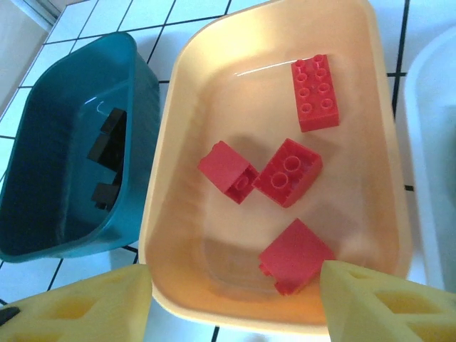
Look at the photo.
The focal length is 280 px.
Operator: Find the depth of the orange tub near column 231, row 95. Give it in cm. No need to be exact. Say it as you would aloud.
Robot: twenty-nine centimetres
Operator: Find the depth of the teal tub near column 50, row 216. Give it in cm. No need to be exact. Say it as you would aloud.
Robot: thirty-two centimetres
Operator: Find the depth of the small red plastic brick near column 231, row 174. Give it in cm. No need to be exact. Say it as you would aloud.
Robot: twenty-two centimetres
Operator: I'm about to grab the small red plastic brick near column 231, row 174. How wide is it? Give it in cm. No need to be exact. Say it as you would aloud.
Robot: three centimetres
